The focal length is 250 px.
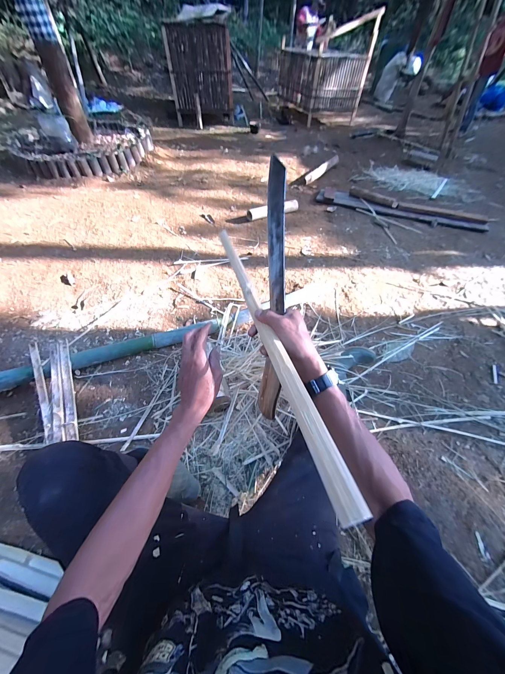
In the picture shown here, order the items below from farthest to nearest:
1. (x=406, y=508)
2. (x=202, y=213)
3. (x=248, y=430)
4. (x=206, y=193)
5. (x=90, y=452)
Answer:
(x=206, y=193) > (x=202, y=213) > (x=248, y=430) > (x=90, y=452) > (x=406, y=508)

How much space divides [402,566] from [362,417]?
0.80 meters

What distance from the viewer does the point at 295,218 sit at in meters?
2.27

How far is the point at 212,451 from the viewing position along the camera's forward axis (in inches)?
33.68

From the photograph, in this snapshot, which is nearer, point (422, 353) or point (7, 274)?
point (422, 353)

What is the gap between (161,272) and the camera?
158.1cm

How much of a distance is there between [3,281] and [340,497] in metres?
2.04

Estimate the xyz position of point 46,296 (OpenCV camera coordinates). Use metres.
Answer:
(-1.169, -0.227, 1.395)

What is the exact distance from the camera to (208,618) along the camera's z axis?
0.941 ft

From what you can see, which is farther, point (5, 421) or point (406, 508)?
point (5, 421)

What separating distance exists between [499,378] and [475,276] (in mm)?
958

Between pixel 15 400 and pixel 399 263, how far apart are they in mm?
2330

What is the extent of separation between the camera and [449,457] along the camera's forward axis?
2.884 ft

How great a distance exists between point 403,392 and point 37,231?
8.514 feet

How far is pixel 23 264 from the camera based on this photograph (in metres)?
1.55

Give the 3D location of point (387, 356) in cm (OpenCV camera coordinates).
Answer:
(65.5, 9.3, 119.7)

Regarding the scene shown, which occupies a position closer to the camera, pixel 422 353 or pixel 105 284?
pixel 422 353

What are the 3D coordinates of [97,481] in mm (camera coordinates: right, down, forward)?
(-266, 247, 422)

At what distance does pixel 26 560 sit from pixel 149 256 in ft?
5.09

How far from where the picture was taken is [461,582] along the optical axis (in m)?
0.22

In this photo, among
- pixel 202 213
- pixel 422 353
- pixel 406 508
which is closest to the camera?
pixel 406 508

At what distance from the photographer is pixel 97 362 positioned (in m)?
1.03

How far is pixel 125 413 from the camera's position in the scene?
94.3cm
